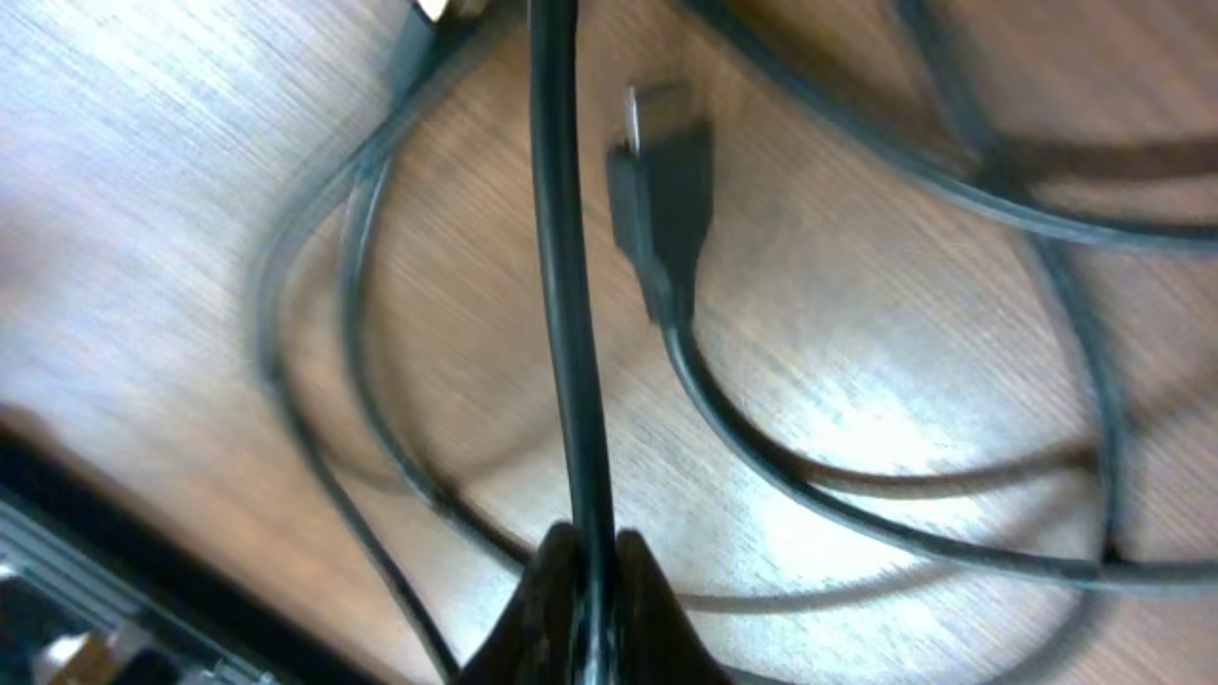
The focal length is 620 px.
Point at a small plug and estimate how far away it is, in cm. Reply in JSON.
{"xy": [661, 164], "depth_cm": 12.2}
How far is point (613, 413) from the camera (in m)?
0.17
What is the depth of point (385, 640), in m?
0.26
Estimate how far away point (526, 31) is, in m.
0.12
